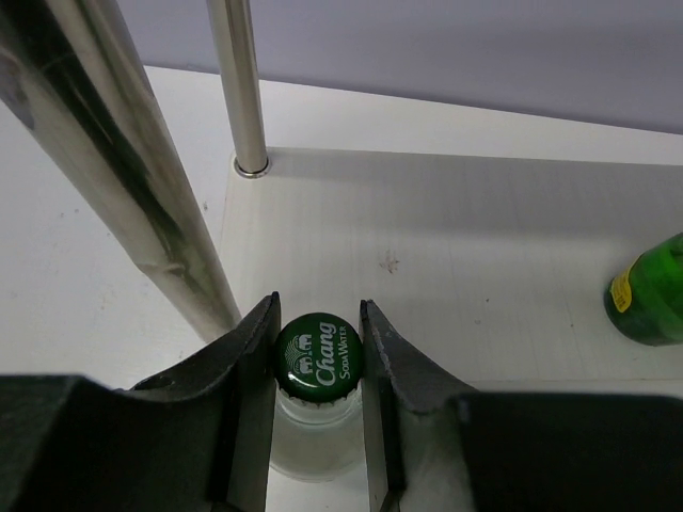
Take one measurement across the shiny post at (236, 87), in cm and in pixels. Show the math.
True span: about 2.2 cm
Edge pixels: (223, 90), (257, 84)
Span in pixels = sqrt((257 - 223)^2 + (90 - 84)^2) = 35 px
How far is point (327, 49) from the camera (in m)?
0.435
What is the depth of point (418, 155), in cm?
36.8
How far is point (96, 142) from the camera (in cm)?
8.0
